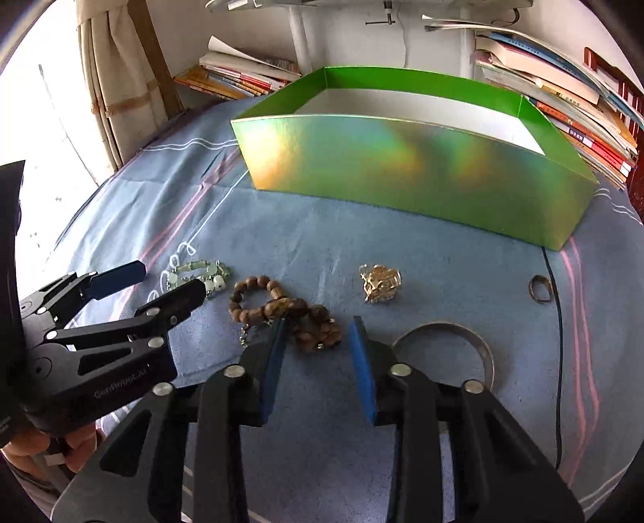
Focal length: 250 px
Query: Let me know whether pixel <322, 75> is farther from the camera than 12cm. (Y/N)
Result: Y
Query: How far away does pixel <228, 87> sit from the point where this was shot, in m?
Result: The depth is 0.421m.
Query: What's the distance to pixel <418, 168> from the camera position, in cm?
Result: 13.8cm, roughly.
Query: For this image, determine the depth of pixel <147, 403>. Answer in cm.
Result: Close to 5.3cm.
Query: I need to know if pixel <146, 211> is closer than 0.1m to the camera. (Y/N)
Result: N
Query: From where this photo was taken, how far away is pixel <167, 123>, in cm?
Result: Approximately 43.3cm.
